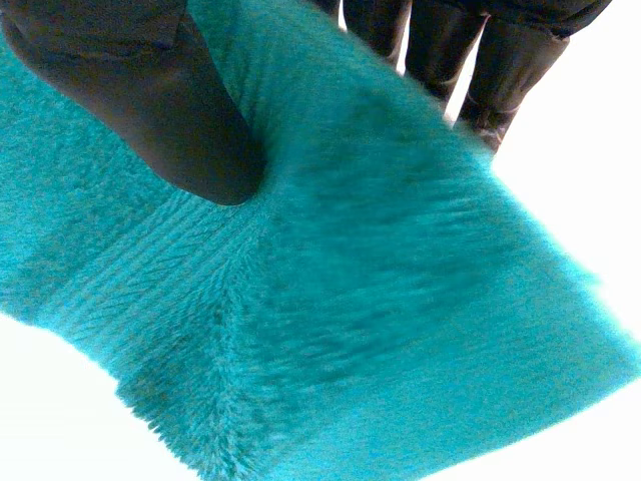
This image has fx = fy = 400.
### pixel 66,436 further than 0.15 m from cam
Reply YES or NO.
YES

